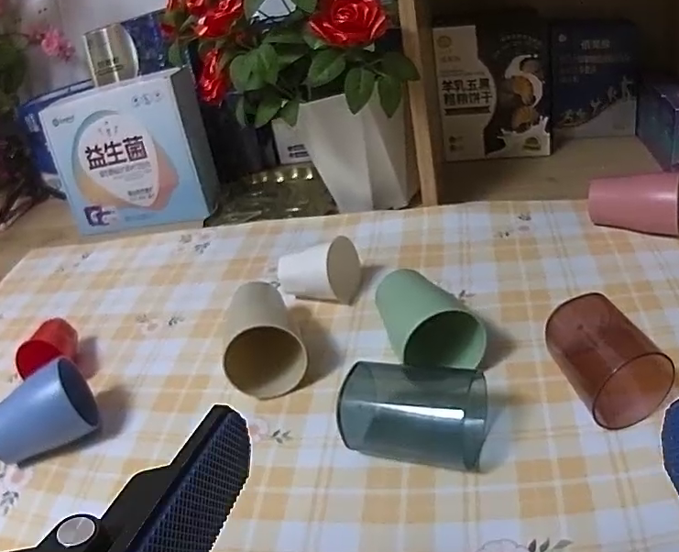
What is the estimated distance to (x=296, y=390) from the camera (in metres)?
0.48

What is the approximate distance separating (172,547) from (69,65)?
1.26m

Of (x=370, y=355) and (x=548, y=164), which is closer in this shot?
(x=370, y=355)

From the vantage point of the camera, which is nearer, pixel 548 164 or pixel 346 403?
pixel 346 403

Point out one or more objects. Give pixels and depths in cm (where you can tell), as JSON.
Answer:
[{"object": "white cup", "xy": [323, 267], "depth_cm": 53.9}, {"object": "blue cup", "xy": [39, 412], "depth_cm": 43.4}, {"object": "red cup", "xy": [50, 347]}, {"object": "clear brown cup", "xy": [607, 358]}, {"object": "beige cup", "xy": [264, 343], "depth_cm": 50.7}, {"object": "clear teal cup", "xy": [412, 414]}]

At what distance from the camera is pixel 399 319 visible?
0.44 metres

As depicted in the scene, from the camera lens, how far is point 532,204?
673mm

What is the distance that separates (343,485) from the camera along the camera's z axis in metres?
0.39

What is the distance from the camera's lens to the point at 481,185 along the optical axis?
79.6 centimetres

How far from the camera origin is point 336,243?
21.81 inches

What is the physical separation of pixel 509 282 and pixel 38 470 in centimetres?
49.3

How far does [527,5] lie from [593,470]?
78.5cm

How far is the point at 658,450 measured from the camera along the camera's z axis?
1.116 ft

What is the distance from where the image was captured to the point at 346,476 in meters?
0.39

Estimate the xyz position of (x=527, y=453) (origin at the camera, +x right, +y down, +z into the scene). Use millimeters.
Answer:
(129, 127, 371)

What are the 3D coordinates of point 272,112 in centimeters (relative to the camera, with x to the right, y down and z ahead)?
(-8.5, -19.5, 66.5)

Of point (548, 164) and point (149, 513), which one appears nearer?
point (149, 513)

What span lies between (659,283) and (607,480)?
0.815ft
